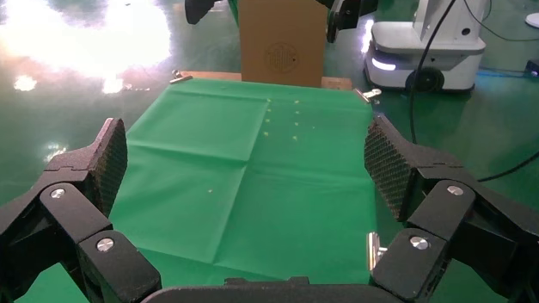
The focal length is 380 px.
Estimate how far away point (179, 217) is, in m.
0.702
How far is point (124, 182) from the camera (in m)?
0.771
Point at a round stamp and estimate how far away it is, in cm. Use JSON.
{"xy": [282, 57], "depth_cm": 165.1}
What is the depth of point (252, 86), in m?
1.089
